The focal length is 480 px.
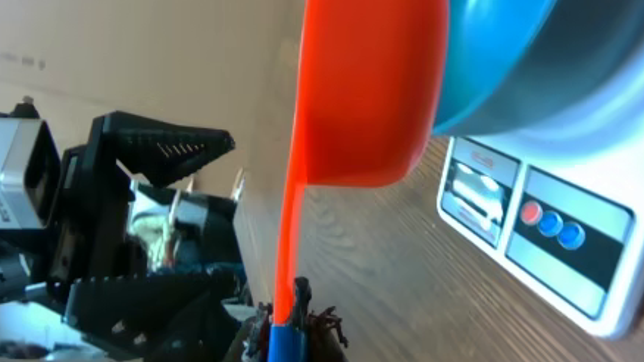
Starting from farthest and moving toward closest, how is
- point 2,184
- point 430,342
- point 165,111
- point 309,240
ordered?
point 165,111 > point 309,240 > point 430,342 > point 2,184

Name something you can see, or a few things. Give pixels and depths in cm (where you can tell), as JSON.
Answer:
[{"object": "scoop", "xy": [371, 53], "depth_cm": 9.2}, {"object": "bowl", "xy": [540, 8]}]

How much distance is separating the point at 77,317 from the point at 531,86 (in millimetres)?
226

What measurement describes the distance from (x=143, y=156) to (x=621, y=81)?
0.877 feet

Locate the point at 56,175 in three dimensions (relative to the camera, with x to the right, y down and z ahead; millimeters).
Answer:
(-145, -3, 254)

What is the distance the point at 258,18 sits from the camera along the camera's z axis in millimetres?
950

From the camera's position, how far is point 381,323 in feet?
1.387

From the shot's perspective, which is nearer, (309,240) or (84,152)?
(84,152)

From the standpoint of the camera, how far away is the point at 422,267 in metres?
0.382

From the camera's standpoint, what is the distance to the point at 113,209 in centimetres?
29.0

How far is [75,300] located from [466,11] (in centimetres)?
27.7

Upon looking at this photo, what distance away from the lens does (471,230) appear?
0.314m

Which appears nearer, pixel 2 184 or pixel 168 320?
pixel 2 184

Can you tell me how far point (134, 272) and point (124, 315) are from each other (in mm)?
62

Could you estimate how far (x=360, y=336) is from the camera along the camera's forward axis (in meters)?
0.452

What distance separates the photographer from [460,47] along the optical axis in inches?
11.92

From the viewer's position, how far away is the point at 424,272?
378 millimetres

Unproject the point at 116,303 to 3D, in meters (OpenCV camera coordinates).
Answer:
(-0.101, 0.060, 0.232)
